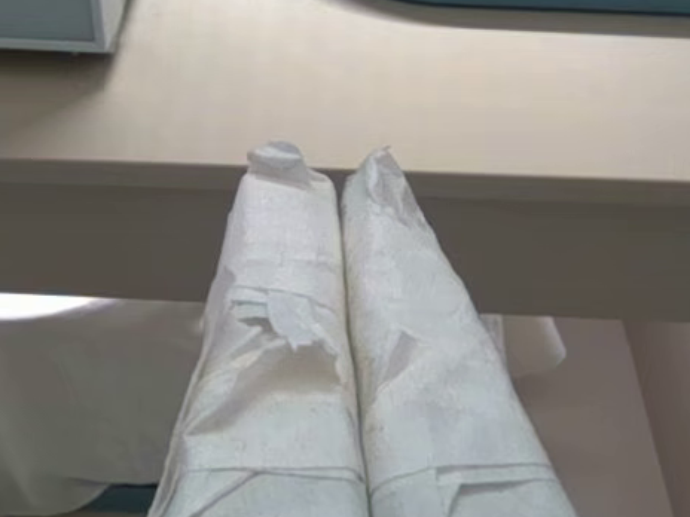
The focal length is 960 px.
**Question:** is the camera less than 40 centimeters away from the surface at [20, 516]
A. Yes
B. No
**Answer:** B

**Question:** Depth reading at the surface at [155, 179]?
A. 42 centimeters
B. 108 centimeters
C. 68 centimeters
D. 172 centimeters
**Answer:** A

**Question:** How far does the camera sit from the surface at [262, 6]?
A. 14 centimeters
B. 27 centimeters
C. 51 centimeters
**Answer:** C

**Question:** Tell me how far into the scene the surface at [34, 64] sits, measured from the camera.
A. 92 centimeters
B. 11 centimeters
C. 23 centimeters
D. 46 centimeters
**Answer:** D

